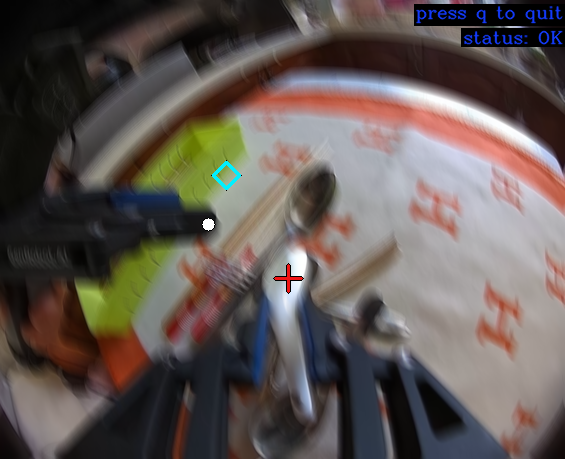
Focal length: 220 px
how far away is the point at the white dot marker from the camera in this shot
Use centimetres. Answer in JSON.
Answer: {"result_cm": 11.4}
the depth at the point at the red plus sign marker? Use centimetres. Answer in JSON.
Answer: {"result_cm": 13.0}
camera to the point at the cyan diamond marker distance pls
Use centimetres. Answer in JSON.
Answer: {"result_cm": 25.5}
